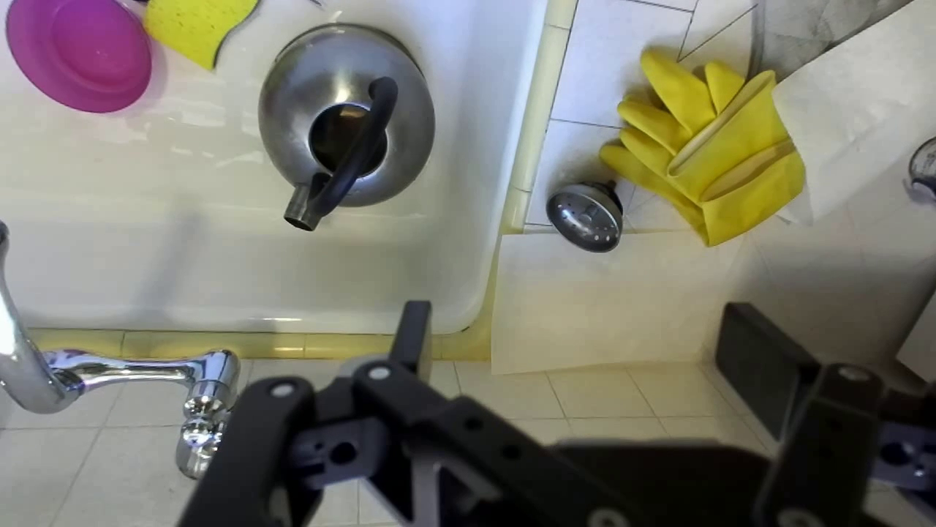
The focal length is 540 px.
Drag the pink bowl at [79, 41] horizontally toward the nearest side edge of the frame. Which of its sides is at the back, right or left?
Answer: right
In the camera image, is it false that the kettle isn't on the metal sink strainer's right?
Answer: no
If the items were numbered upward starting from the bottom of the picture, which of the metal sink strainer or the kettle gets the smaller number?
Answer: the metal sink strainer
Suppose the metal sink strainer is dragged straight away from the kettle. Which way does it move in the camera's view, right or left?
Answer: right
